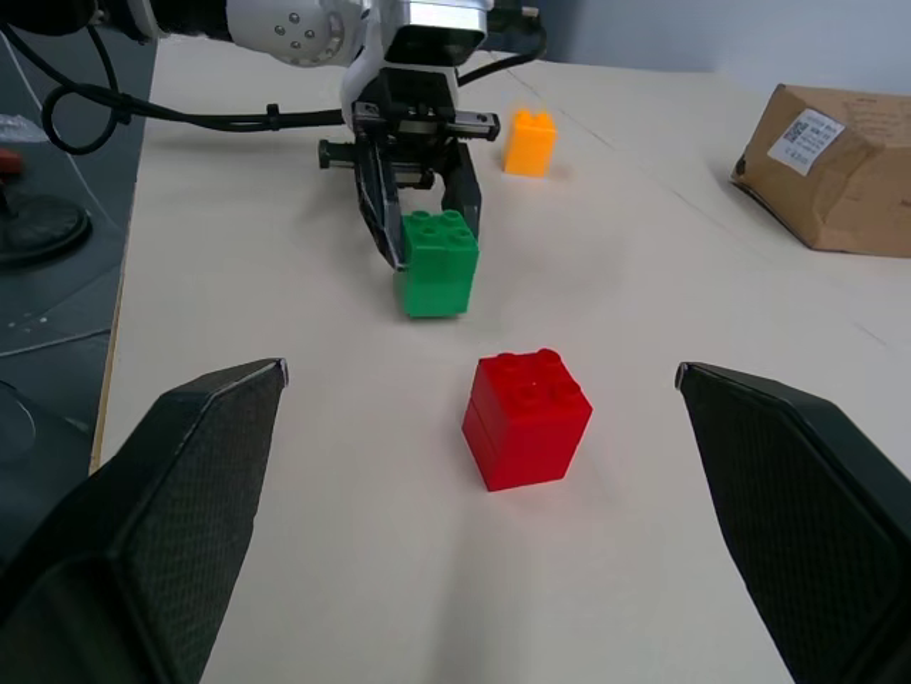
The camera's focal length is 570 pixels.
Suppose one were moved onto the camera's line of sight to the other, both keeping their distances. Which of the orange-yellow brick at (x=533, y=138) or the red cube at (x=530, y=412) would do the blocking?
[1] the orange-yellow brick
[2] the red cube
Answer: 2
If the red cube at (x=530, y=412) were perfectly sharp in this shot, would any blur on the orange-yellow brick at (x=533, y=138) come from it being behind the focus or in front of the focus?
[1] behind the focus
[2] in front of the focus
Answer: 1
